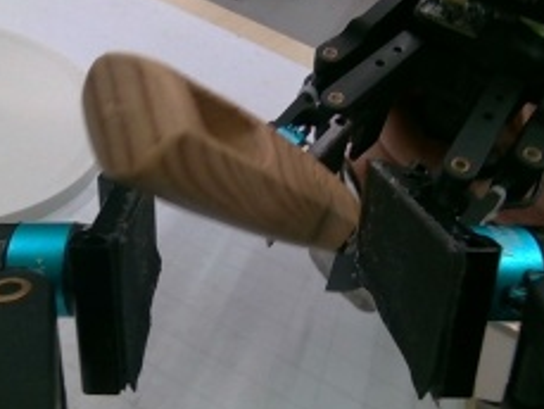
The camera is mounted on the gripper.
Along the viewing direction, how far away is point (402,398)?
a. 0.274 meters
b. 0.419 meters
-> a
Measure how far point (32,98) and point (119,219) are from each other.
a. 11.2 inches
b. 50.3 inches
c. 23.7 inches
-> a
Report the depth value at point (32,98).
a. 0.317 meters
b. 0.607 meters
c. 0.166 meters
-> a
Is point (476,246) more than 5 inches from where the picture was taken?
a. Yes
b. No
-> b
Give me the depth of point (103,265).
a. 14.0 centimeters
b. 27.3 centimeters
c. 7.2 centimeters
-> c
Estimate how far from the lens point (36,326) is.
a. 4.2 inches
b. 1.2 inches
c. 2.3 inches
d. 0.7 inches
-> c
